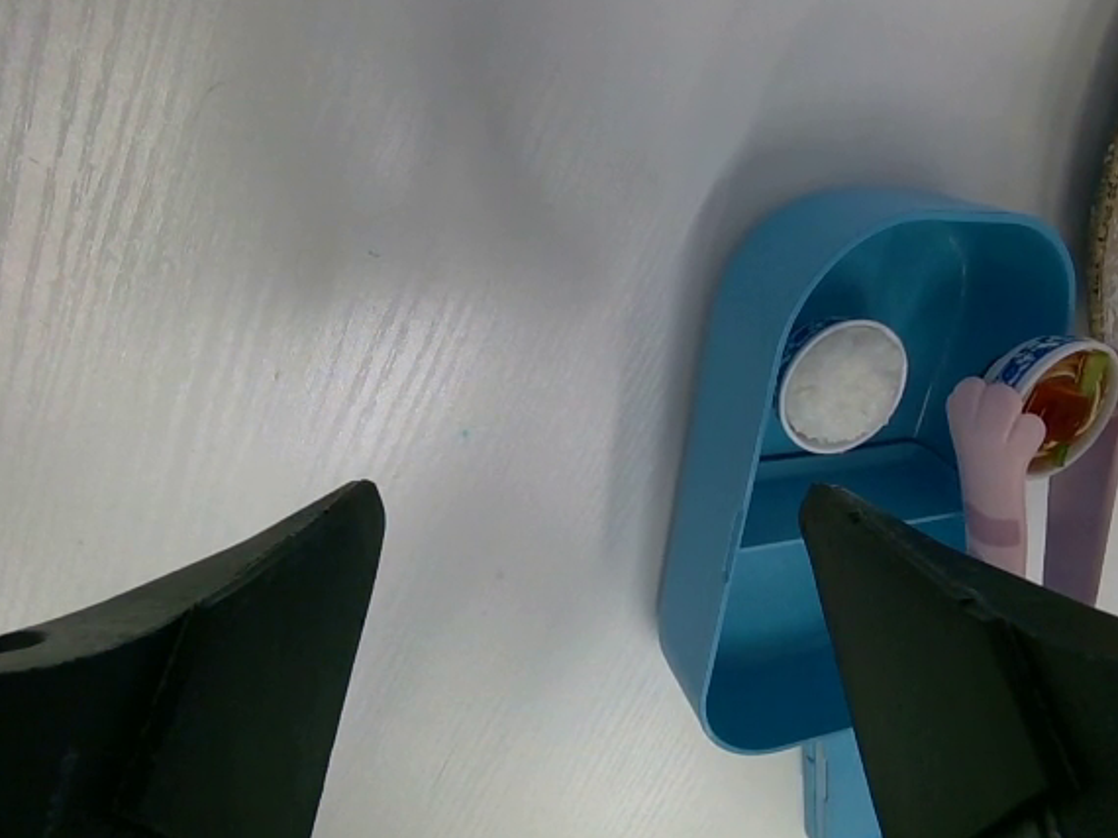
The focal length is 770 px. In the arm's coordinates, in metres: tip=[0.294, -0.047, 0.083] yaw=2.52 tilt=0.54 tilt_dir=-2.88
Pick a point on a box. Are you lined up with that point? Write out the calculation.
Box: pixel (769, 638)
Going straight down, the gripper lands at: (504, 364)
Offset right in the image ≈ 0.099 m
Offset up in the image ≈ -0.128 m
Image right, in the arm's axes = (cos(yaw), sin(yaw)) = (cos(2.52), sin(2.52)) = (-0.813, 0.582)
Image up, in the arm's axes = (-sin(yaw), cos(yaw)) = (-0.582, -0.813)
Move = offset right × image right + offset up × image up = 0.099 × (-0.813, 0.582) + (-0.128) × (-0.582, -0.813) = (-0.006, 0.162) m
Target = tip + move = (0.294, -0.047) + (-0.006, 0.162) = (0.288, 0.115) m
Distance to move = √((-0.006)² + 0.162²) = 0.162 m
Lined up (within 0.02 m)? 0.162 ≥ 0.02, so no
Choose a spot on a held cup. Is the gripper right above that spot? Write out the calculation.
Held cup: pixel (1060, 399)
Going straight down, the gripper lands at: (504, 364)
Offset right in the image ≈ 0.144 m
Offset up in the image ≈ -0.007 m
Image right, in the arm's axes = (cos(yaw), sin(yaw)) = (cos(2.52), sin(2.52)) = (-0.813, 0.582)
Image up, in the arm's axes = (-sin(yaw), cos(yaw)) = (-0.582, -0.813)
Move = offset right × image right + offset up × image up = 0.144 × (-0.813, 0.582) + (-0.007) × (-0.582, -0.813) = (-0.113, 0.089) m
Target = tip + move = (0.294, -0.047) + (-0.113, 0.089) = (0.181, 0.042) m
Distance to move = √((-0.113)² + 0.089²) = 0.144 m
Lined up (within 0.02 m)? 0.144 ≥ 0.02, so no
